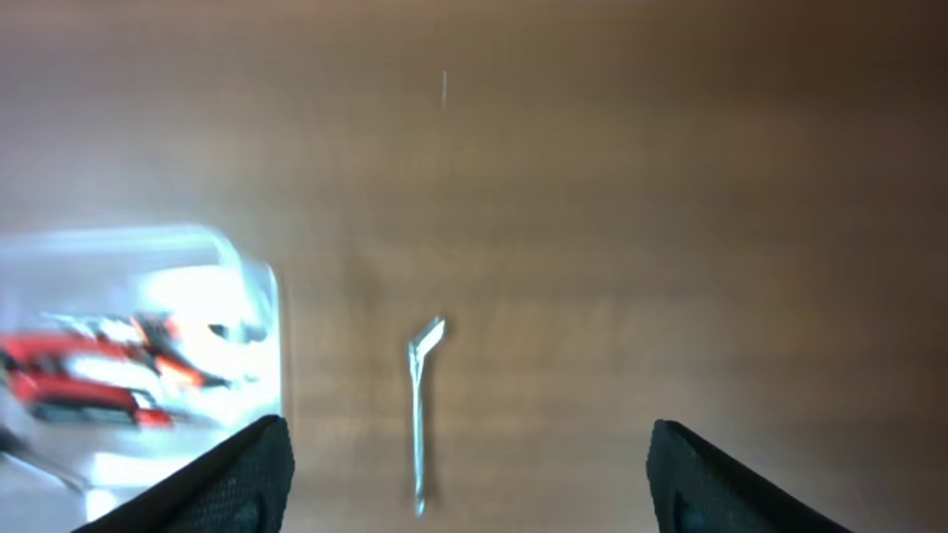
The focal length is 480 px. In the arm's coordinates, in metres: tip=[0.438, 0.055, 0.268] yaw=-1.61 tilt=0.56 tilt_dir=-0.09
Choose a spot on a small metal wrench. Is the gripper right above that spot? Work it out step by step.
Small metal wrench: at (425, 341)
Where the gripper would land: (460, 357)
Gap right in the image ≈ -0.027 m
Gap up in the image ≈ 0.013 m
Image right, in the arm's axes = (cos(yaw), sin(yaw)) = (cos(-1.61), sin(-1.61)) = (-0.039, -0.999)
Image up, in the arm's axes = (-sin(yaw), cos(yaw)) = (0.999, -0.039)
Move = gap right · image right + gap up · image up = -0.027 · (-0.039, -0.999) + 0.013 · (0.999, -0.039) = (0.014, 0.026) m
Target = tip + move = (0.438, 0.055) + (0.014, 0.026) = (0.452, 0.081) m
Distance to move = √(0.014² + 0.026²) = 0.030 m
Lined up (within 0.02 m)? 0.030 ≥ 0.02, so no
